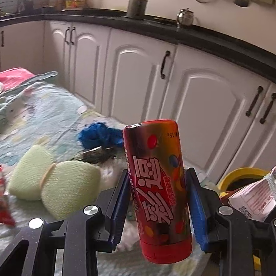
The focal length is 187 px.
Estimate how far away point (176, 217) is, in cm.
9.7
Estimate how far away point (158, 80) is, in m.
0.815
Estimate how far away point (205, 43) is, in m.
0.619
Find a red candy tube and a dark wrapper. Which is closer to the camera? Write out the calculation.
Red candy tube: pixel (158, 193), depth: about 9.8 cm
Dark wrapper: pixel (96, 154), depth: about 24.7 cm
Depths: 9.8 < 24.7
Closer to the camera: red candy tube
